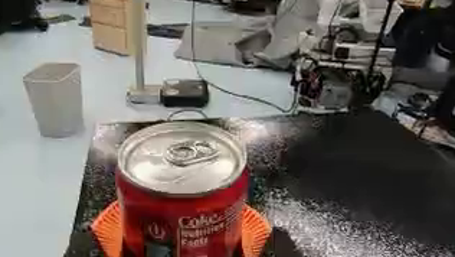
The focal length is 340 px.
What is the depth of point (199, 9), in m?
5.78
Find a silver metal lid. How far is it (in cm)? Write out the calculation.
Position in the image: (164, 145)
Endpoints: (118, 158), (245, 158)
Apparent size = 245 - 118 = 127 px
True size: about 5.5 cm
Distance from the camera = focal length * true size / apparent size = 340 * 5.5 / 127 = 14.7 cm
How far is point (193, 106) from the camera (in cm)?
251.9
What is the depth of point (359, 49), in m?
2.11
